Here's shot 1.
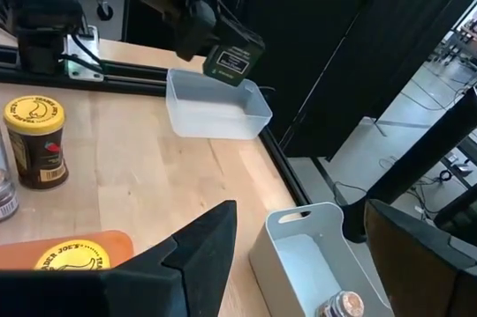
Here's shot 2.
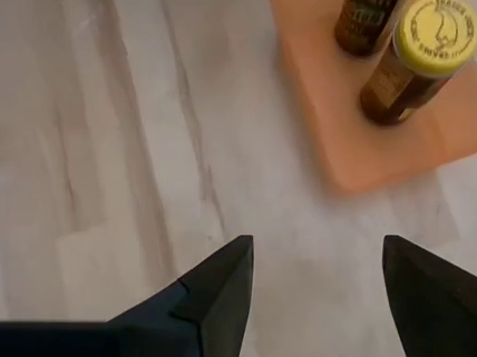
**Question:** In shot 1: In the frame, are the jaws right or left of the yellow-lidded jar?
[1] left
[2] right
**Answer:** [2] right

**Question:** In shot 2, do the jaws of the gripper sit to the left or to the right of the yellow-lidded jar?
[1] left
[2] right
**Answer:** [1] left

